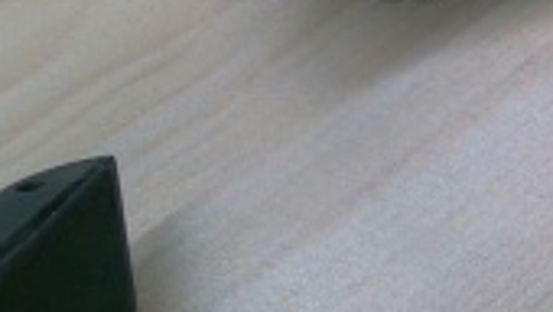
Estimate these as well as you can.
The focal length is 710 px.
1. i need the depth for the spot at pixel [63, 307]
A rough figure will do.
It's 76 millimetres away.
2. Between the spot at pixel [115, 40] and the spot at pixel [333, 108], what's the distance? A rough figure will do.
Roughly 39 millimetres.
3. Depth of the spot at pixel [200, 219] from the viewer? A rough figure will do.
107 millimetres from the camera.
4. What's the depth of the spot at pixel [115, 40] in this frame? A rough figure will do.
The spot at pixel [115, 40] sits about 123 millimetres away.
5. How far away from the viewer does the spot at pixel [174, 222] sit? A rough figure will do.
107 millimetres or so.
